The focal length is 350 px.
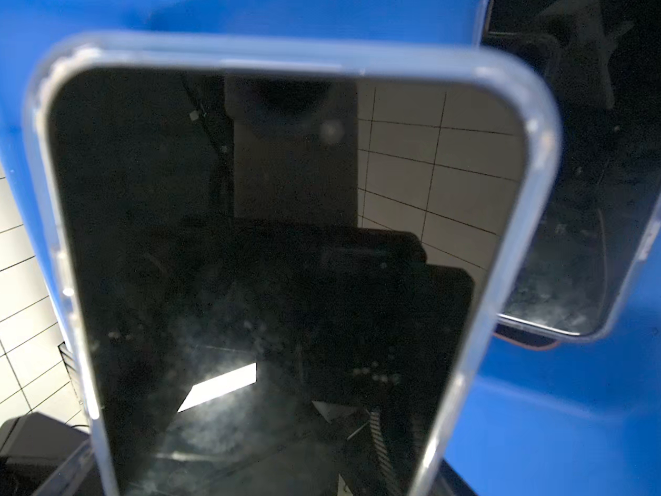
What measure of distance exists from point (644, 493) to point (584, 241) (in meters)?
0.111

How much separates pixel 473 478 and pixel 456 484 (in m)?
0.146

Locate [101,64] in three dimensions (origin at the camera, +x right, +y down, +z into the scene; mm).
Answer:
(-32, -24, 44)

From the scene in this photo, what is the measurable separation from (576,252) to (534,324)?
0.040 metres

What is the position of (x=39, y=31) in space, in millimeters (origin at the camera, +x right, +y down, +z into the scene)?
(-191, -134, 202)

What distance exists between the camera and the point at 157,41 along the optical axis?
4.6cm

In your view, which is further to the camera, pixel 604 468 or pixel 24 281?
pixel 24 281

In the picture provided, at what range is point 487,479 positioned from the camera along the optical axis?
19.4 cm

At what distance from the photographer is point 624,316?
0.654 feet

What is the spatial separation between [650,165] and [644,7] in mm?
50

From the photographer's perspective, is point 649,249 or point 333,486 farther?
point 649,249

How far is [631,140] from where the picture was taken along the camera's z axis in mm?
158

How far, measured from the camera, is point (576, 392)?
0.225 metres

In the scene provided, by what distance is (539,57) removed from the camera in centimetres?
16.4

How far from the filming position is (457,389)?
69mm

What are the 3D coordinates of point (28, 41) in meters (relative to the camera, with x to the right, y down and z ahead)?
(-0.197, -0.127, 0.199)

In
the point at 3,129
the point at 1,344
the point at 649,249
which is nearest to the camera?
the point at 649,249

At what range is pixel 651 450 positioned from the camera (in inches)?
7.91

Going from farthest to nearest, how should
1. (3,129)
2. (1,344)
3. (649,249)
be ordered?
(1,344) → (3,129) → (649,249)

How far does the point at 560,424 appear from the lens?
0.715 ft

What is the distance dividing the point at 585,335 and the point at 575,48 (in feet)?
0.380

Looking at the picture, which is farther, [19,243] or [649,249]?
[19,243]

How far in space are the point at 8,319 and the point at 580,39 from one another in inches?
31.85
